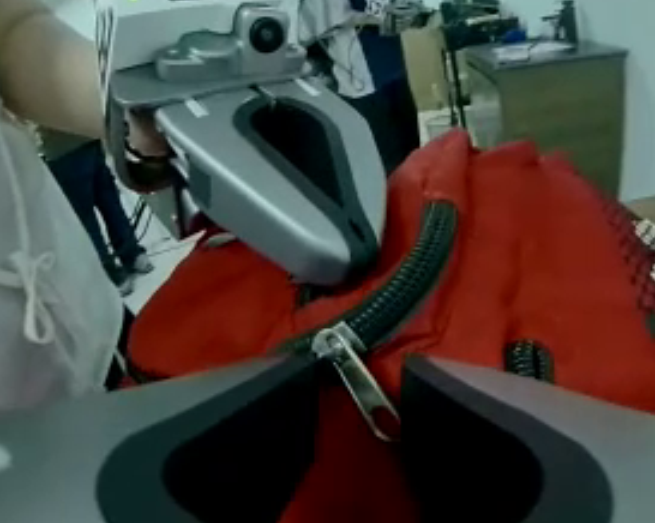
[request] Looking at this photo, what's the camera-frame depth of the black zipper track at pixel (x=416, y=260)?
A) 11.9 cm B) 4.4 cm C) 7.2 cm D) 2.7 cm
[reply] A)
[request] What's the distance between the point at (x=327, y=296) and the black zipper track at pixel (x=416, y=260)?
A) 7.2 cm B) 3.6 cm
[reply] B)
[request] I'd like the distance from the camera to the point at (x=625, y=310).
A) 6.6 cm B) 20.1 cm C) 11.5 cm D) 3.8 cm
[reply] C)
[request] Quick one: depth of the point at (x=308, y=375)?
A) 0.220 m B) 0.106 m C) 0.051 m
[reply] B)
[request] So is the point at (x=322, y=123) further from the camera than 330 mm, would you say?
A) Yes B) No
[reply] B)
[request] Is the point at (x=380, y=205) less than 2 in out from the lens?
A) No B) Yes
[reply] A)
